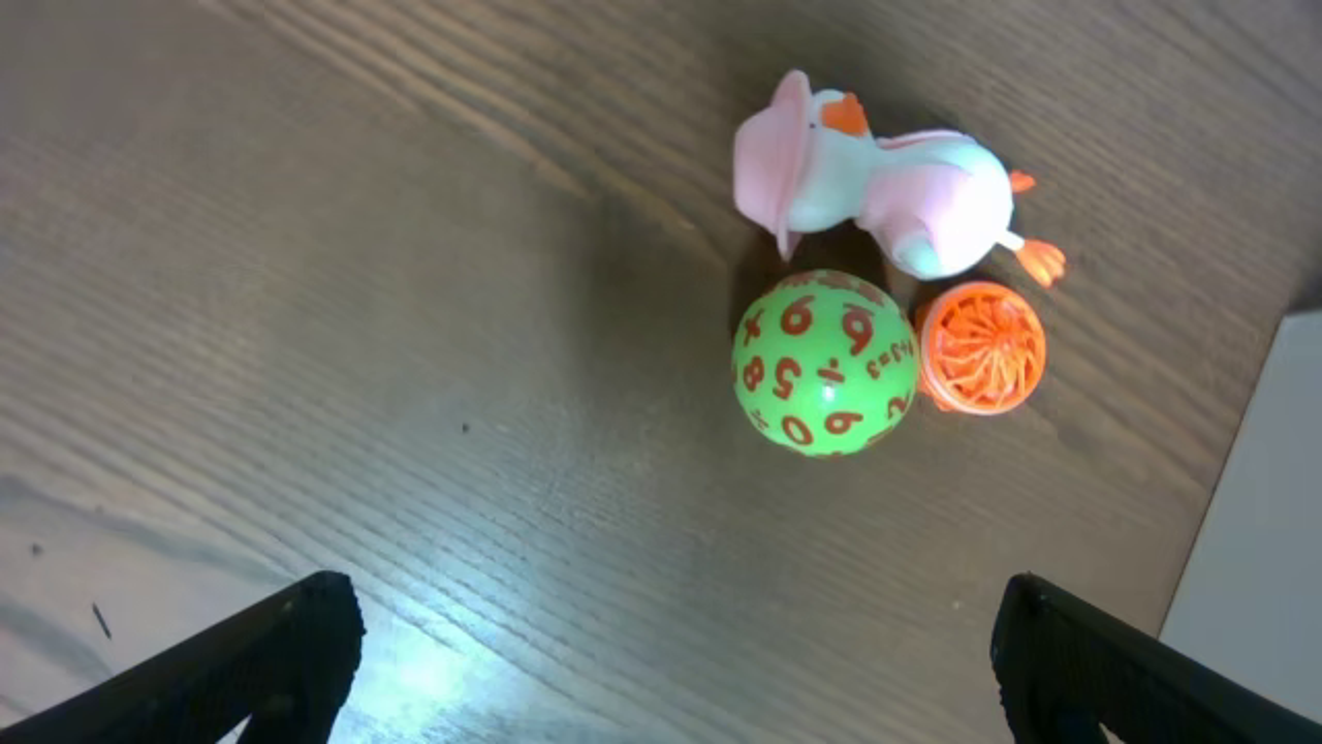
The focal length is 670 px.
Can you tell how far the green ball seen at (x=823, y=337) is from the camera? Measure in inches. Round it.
About 8in.
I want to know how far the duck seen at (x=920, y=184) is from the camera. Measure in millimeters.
Somewhere near 238mm.
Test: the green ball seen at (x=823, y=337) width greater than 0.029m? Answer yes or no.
yes
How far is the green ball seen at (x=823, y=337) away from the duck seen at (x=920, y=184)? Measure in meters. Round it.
roughly 0.07m
